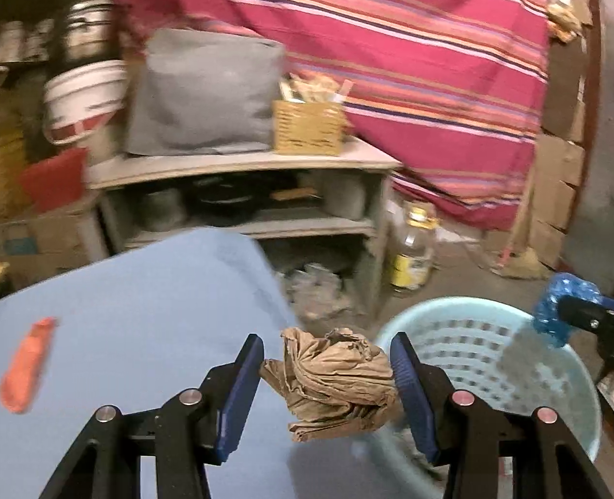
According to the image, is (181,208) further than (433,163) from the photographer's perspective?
No

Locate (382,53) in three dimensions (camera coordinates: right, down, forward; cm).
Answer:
(25.1, -69.5, 86.3)

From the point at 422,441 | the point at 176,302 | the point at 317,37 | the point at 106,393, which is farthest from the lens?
the point at 317,37

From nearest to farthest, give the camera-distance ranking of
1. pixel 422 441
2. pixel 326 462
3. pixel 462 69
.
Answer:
pixel 422 441, pixel 326 462, pixel 462 69

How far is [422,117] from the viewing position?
991 mm

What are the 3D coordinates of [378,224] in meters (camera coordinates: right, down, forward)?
(0.195, -0.071, 0.800)

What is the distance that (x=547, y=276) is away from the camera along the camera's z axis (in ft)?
3.962

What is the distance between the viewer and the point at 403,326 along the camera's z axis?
27.7cm

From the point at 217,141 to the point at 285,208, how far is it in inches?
10.94

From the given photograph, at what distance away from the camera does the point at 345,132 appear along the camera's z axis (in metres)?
0.865

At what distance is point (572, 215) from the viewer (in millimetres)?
1100

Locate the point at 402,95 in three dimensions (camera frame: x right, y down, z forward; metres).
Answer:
(0.336, -0.564, 0.941)

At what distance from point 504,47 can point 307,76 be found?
88.9 centimetres

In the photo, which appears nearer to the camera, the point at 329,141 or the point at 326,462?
the point at 326,462

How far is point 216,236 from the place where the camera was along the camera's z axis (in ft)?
1.532

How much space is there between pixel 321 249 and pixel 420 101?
0.674m

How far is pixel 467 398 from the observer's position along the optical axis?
64 mm

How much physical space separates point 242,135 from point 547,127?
1.518 meters

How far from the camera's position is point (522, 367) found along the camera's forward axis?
280 mm

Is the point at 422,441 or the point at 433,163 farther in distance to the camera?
the point at 433,163

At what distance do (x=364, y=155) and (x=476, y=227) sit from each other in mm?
1020

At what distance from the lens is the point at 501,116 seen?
1021 mm

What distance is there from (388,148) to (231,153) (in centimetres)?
60.3
